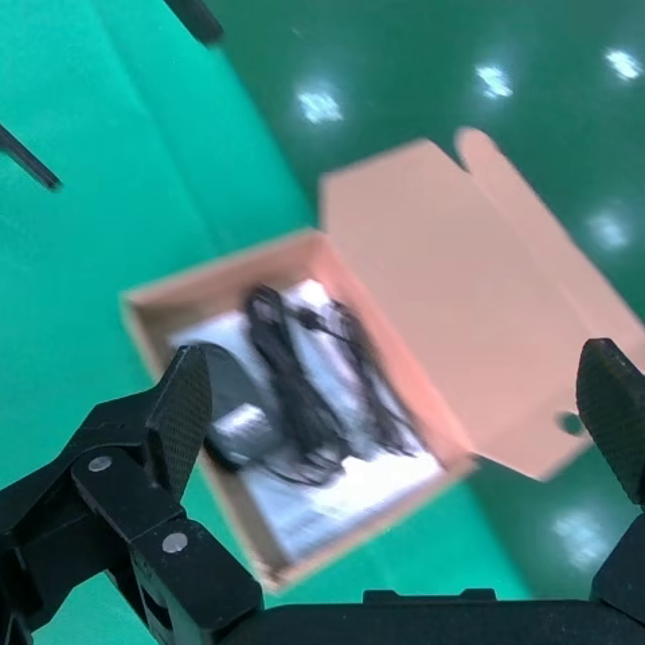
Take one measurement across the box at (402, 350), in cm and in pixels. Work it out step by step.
Real size ≈ 28.7 cm
Endpoints: (320, 191), (465, 472)
Size in the image = sqrt((465 - 320)^2 + (472 - 191)^2) = 316 px
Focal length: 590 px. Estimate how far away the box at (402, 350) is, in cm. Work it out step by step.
Distance from the camera = focal length * real size / size in the image = 590 * 28.7 / 316 = 53.6 cm
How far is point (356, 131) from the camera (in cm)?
70.7
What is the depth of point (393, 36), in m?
0.829
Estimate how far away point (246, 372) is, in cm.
48.3
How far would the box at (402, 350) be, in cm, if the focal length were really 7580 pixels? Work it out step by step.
Distance from the camera = focal length * real size / size in the image = 7580 * 28.7 / 316 = 688.4 cm
